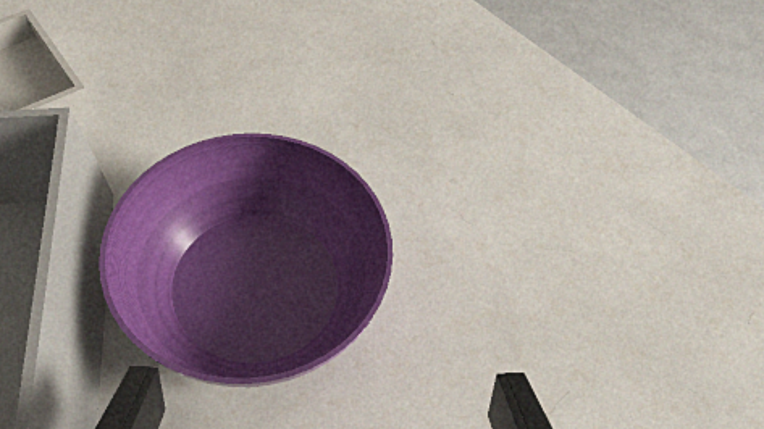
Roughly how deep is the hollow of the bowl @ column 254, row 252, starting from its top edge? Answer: roughly 0.030 metres
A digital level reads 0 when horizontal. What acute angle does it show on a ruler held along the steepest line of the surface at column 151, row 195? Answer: roughly 74 degrees
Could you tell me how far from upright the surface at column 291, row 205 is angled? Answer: roughly 38 degrees
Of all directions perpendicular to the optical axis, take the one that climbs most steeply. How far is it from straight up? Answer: roughly 55 degrees
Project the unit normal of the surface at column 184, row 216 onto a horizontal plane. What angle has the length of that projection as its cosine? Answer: roughly 36 degrees
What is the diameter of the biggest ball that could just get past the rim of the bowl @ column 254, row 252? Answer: roughly 0.092 metres
